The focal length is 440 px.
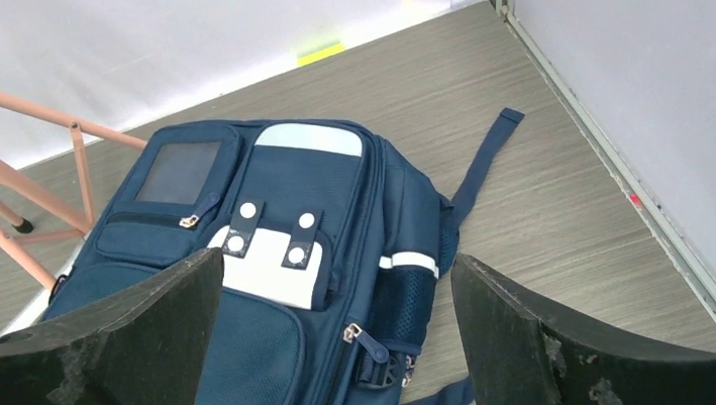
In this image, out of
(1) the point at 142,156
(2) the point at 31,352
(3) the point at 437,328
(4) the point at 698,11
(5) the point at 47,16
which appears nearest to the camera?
(2) the point at 31,352

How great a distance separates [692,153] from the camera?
366 mm

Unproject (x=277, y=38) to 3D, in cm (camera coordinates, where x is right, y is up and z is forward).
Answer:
(-12.0, 24.1, 64.5)

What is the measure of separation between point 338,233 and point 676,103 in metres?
0.298

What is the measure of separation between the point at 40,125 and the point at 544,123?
2.386 feet

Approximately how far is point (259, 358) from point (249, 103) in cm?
42.2

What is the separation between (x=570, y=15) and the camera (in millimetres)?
477

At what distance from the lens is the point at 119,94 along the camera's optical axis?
65.7 cm

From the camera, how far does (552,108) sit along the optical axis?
0.518 metres

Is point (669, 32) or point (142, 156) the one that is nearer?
point (669, 32)

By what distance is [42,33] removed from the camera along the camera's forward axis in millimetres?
562

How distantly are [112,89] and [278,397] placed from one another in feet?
1.823

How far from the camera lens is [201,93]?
0.677m

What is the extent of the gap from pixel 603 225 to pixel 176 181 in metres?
0.430

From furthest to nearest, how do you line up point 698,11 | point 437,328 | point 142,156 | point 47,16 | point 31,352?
point 47,16
point 142,156
point 437,328
point 698,11
point 31,352

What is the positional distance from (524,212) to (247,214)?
279 millimetres

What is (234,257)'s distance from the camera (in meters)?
0.374

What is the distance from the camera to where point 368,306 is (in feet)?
1.195

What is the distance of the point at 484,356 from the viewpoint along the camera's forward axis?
0.115 metres

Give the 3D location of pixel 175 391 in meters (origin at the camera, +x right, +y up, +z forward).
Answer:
(-0.046, -0.048, 0.107)

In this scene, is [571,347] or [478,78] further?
[478,78]

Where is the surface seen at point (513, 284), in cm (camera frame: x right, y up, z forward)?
(4.0, -2.1, 11.3)

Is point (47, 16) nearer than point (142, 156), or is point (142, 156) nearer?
point (142, 156)
